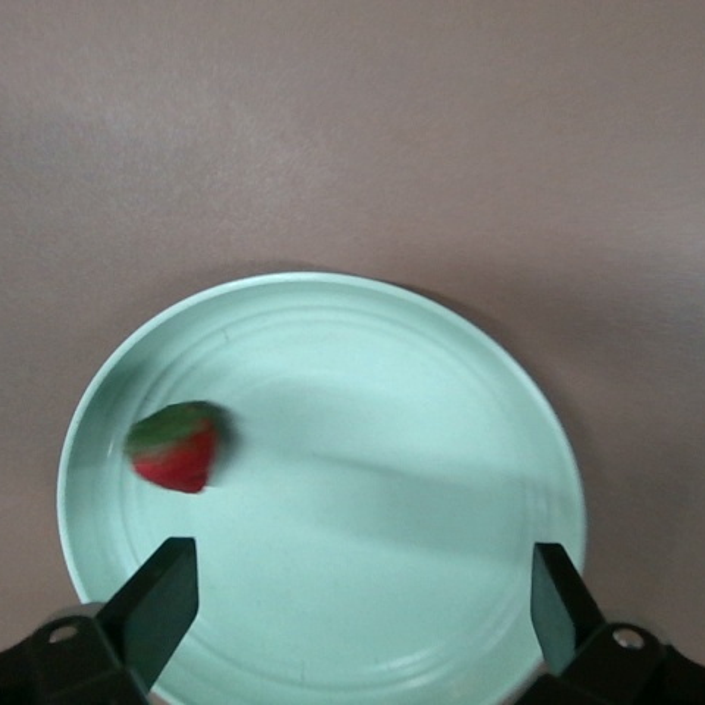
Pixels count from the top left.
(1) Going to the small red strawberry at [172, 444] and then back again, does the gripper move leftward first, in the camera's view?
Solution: yes
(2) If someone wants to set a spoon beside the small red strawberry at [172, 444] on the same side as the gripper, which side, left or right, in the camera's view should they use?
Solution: right
